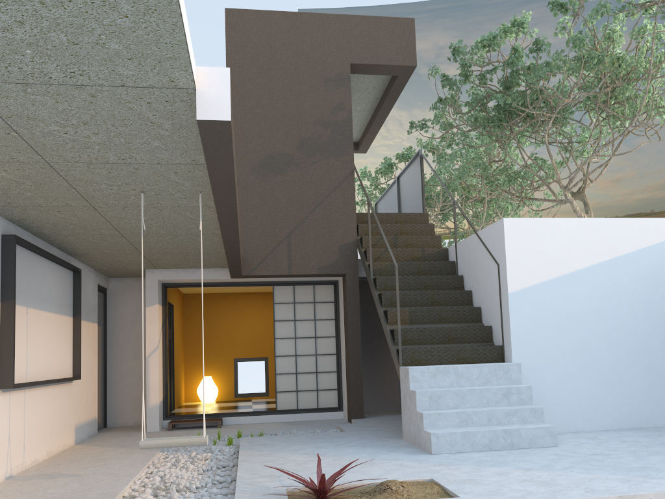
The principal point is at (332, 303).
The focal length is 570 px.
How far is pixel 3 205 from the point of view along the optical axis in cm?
446

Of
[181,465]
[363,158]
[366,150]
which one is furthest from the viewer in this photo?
[363,158]

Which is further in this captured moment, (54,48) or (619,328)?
(619,328)

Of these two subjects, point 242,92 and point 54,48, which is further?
point 242,92

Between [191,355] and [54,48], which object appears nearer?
[54,48]

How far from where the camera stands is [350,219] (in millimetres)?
7980

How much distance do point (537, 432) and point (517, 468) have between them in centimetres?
96

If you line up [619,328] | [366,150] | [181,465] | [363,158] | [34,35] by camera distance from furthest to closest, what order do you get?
[363,158] > [366,150] > [619,328] > [181,465] > [34,35]

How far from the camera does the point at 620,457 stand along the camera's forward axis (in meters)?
4.51

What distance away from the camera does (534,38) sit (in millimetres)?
20004

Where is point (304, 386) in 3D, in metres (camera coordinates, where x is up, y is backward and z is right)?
(-1.23, -8.45, -0.41)

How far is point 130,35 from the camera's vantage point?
2.19 metres

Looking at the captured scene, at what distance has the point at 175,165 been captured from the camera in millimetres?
3675

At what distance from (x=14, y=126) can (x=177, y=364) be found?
23.5ft

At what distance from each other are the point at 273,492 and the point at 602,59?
664cm

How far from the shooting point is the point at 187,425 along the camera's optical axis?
8056 millimetres

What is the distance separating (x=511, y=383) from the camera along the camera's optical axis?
5.69m

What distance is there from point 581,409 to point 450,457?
2.02 meters

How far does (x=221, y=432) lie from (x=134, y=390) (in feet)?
6.26

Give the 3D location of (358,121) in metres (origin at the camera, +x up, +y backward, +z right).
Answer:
(3.39, -10.70, 0.49)

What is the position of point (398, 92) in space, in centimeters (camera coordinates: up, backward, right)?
(338, -917, 105)

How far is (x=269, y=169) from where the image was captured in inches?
310

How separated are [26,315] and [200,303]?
18.8 ft
